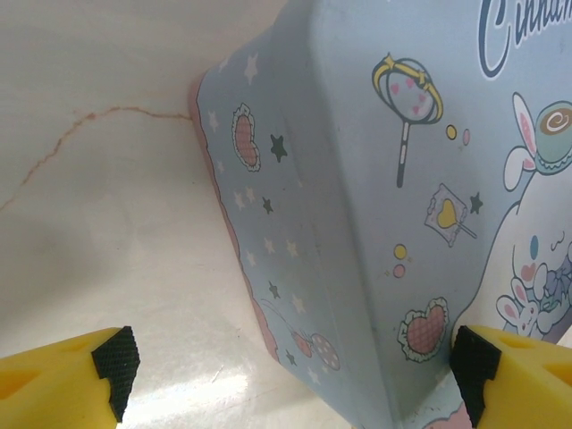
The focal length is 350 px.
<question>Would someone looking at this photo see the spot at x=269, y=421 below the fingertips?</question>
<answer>yes</answer>
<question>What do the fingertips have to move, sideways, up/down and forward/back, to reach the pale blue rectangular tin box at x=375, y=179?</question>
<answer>17 mm to the right, then 47 mm up, then 1 mm back</answer>
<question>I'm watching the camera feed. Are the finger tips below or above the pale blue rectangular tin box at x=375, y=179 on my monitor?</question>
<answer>below</answer>
